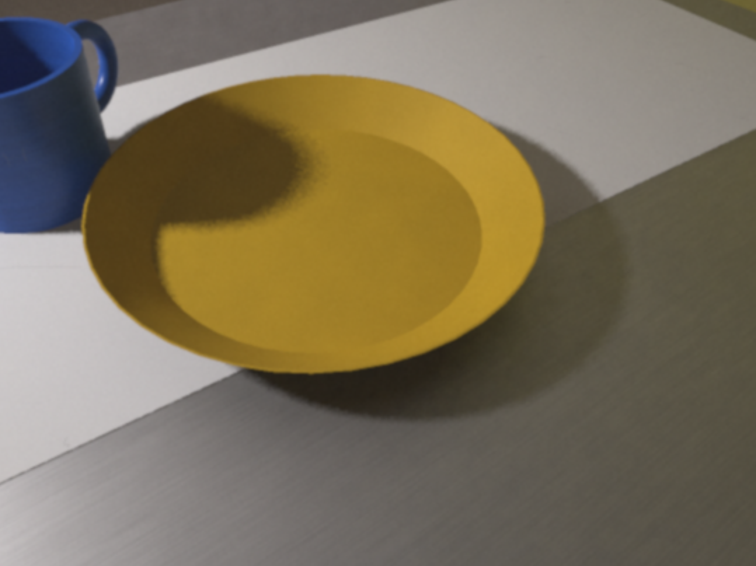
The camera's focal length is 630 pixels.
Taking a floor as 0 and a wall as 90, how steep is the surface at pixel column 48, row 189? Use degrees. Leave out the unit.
87

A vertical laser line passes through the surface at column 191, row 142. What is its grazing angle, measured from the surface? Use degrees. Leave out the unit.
48

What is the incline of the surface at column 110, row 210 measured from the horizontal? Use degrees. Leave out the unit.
43

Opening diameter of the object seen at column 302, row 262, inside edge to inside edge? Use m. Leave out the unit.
0.202

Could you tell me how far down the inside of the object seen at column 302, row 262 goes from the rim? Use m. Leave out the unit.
0.021

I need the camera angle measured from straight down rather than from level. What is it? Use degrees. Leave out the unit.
43

